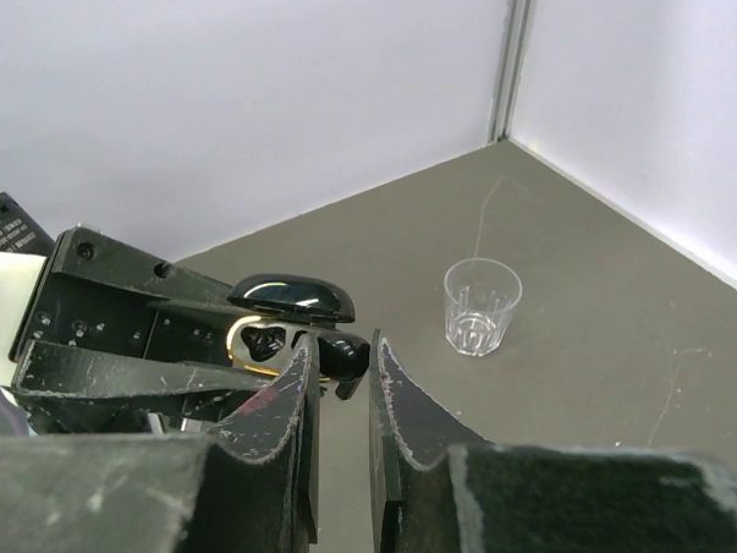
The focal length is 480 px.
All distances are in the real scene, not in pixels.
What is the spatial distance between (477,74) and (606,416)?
60.8 cm

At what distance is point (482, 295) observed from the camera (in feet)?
1.88

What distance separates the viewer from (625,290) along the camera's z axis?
0.63m

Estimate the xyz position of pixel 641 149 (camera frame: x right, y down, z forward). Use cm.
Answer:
(40.5, -18.8, 71.3)

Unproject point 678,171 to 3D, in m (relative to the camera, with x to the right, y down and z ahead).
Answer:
(0.436, -0.147, 0.673)

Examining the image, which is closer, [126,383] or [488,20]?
[126,383]

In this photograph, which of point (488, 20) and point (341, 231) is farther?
point (488, 20)

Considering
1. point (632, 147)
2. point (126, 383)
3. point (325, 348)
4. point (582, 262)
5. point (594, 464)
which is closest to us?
point (594, 464)

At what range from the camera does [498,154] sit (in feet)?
2.86

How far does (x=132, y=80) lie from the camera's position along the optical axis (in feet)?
1.90

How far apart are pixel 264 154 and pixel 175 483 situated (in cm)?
74.2

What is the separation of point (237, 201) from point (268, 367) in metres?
0.61

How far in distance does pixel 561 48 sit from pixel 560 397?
0.56 meters

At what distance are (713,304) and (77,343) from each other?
697 millimetres

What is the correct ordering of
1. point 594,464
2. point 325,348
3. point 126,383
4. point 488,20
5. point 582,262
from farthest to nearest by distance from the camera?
point 488,20
point 582,262
point 126,383
point 325,348
point 594,464

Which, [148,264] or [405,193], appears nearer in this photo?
[148,264]

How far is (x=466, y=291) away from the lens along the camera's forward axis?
57.1 cm

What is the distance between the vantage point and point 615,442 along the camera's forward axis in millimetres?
486

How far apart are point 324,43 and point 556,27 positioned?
378 mm

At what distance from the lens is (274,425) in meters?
0.08

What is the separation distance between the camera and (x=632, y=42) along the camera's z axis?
66.4cm

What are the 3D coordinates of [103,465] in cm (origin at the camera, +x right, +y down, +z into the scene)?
(-1.8, 1.3, 3.3)

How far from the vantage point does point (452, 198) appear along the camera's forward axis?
78.3 cm
